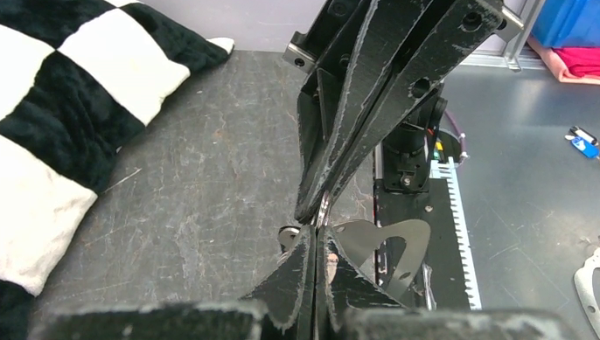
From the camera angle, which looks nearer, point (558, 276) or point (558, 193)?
point (558, 276)

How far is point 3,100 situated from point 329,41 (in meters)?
0.455

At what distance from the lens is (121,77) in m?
0.581

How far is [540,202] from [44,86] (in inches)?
27.98

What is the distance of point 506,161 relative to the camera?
1.989ft

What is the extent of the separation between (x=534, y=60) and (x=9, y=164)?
934 millimetres

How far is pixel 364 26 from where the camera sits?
156 millimetres

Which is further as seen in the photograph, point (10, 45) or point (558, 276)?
point (10, 45)

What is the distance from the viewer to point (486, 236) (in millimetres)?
515

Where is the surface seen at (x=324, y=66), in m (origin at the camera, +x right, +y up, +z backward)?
(0.013, 0.053, -0.197)

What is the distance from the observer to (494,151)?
0.621m

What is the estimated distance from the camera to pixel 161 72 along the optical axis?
0.638 m

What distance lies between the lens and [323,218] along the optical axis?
0.559ft

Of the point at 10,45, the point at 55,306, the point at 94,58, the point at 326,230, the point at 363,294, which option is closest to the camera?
the point at 363,294

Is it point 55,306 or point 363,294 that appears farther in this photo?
point 55,306

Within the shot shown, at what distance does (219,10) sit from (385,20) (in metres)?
0.742

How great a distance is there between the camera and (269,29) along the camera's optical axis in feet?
2.723

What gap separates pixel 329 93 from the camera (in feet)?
0.632

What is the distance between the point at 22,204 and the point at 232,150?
28.8cm

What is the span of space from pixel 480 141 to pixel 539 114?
14.9 centimetres

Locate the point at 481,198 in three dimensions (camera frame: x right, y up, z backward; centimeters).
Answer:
(27.6, -4.4, -55.8)

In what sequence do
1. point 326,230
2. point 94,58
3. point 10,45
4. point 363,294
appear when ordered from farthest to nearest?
point 94,58 → point 10,45 → point 326,230 → point 363,294

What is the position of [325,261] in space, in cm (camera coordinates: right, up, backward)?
(0.7, -2.6, -10.6)
